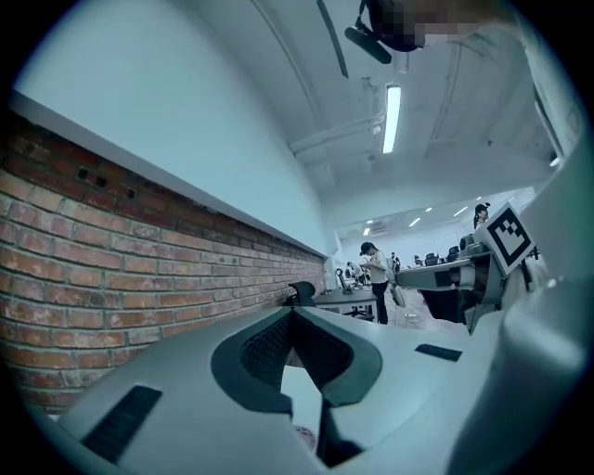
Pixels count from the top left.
Of the two, point (189, 270) and point (300, 269), which is closest to the camera? Use a full sentence.

Of point (189, 270) and point (300, 269), nearest the camera position is point (189, 270).

Of the two, point (389, 224) and point (313, 234), which is closest to the camera? Use a full sentence.

Of point (389, 224) and point (313, 234), nearest the camera position is point (313, 234).

Of the two, point (339, 152) and point (245, 196), which is closest to the camera? Use a full sentence.

Of point (339, 152) and point (245, 196), nearest the camera position is point (245, 196).

More than 0.3 m between the camera and point (237, 303)?

yes

For the log: distance between point (189, 270) and point (313, 234)? [m] Use a full sentence.

The 3D distance between point (189, 270) and point (313, 234) comes to 1.7 m.

How far apart are point (245, 196) and point (339, 152) in real space, point to point? [m] Use a full sentence.

Between point (245, 196) and point (339, 152), the distance is 2.4 m.

